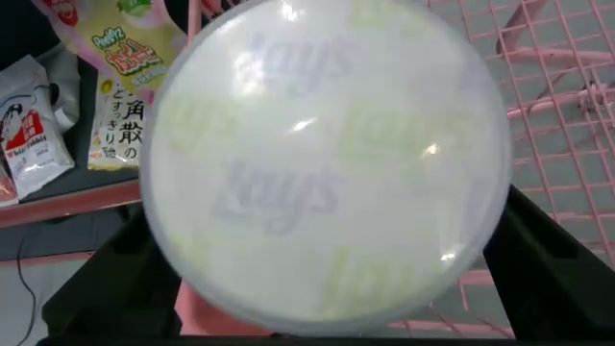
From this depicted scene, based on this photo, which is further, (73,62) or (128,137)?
(73,62)

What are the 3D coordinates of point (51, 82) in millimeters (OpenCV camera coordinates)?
(-441, -160, 548)

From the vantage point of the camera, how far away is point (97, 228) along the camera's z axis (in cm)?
101.5

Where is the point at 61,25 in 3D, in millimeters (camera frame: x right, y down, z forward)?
(-267, -162, 345)

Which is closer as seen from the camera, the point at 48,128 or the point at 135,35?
the point at 135,35

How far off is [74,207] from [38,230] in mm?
758

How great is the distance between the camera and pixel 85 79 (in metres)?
0.578

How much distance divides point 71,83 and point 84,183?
19.3 centimetres

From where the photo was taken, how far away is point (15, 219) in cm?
59.5

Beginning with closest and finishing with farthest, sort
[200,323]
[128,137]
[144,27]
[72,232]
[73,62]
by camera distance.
1. [200,323]
2. [144,27]
3. [128,137]
4. [73,62]
5. [72,232]

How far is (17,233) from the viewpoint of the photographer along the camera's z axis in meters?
1.124

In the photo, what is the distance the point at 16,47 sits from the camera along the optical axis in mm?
589

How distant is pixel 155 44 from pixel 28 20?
40.2 centimetres

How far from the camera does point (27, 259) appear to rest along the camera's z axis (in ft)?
3.626

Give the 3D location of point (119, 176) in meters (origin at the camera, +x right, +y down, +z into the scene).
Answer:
(-0.289, 0.003, 0.490)

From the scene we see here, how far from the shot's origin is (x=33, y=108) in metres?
0.524

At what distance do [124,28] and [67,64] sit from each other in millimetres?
360

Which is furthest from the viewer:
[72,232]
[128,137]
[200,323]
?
[72,232]

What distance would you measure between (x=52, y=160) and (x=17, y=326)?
1059 millimetres

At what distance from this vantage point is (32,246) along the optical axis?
3.580ft

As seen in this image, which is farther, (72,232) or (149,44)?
(72,232)

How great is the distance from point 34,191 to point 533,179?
102.3cm

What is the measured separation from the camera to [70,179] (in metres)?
0.526
